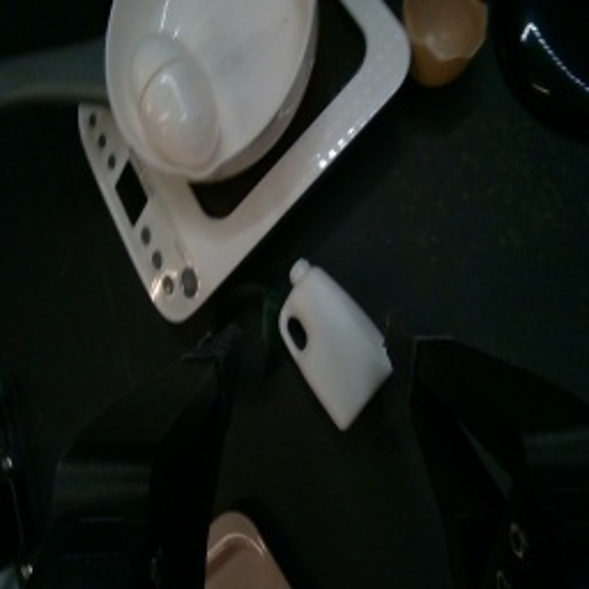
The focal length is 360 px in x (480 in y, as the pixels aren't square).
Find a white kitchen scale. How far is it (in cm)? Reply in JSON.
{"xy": [212, 251], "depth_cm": 20.7}
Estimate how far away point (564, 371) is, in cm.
18.3
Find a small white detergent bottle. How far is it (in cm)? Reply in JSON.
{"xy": [334, 343], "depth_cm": 19.2}
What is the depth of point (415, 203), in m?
0.21
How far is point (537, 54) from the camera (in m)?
0.20
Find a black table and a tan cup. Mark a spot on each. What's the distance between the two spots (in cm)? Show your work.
Black table: at (493, 210), depth: about 20.1 cm
Tan cup: at (449, 31), depth: about 20.2 cm
Gap across the image: about 8.0 cm
Depth gap = 20.2 - 20.1 = 0.1 cm
Straight-line distance = sqrt(gap across the image^2 + depth gap^2) = sqrt(8.0^2 + 0.1^2) = 8.0 cm
